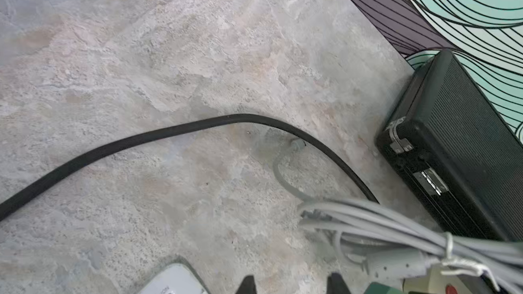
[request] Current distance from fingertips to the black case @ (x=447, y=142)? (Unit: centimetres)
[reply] 26.6 centimetres
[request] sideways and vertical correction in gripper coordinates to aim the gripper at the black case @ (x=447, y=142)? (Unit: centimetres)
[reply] right: 17.1 centimetres, down: 5.7 centimetres
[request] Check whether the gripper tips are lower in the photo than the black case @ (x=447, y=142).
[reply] yes
